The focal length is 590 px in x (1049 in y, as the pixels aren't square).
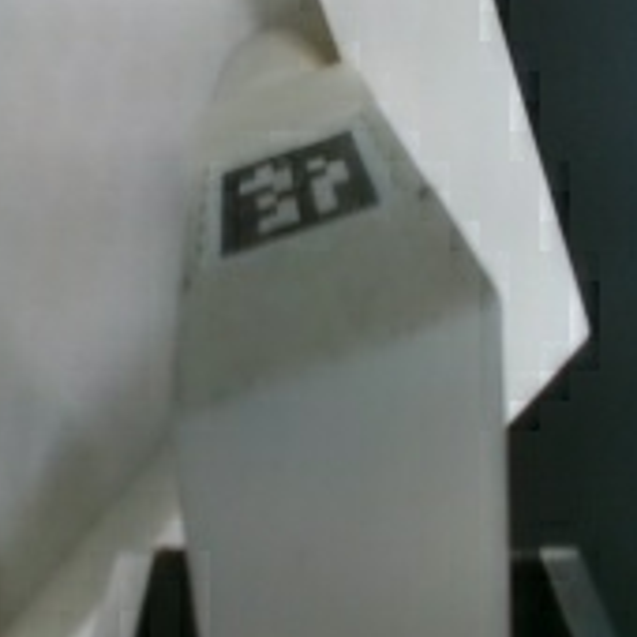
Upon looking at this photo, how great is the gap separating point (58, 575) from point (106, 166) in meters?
0.067

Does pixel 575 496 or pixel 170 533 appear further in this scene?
pixel 575 496

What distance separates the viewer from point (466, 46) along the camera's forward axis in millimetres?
109

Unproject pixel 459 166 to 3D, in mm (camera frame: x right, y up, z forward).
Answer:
(27, 17, 115)

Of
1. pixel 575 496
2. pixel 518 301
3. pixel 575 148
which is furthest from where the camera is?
pixel 575 496

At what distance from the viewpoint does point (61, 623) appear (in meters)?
0.145

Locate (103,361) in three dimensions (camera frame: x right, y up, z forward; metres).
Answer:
(-0.054, -0.006, 0.148)

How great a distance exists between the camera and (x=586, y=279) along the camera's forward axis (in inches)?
6.07

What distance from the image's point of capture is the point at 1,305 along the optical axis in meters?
0.142

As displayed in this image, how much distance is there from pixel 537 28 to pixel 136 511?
0.117 meters

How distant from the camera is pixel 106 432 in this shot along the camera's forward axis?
0.152 metres

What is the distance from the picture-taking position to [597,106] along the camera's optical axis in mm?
143

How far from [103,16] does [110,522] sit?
7.3 centimetres

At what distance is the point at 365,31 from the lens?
0.108m

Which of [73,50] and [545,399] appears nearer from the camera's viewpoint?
[73,50]

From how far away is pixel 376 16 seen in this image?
107 mm

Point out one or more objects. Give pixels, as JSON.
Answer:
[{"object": "held leg", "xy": [331, 387]}]

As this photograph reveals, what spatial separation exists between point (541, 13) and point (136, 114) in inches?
3.71
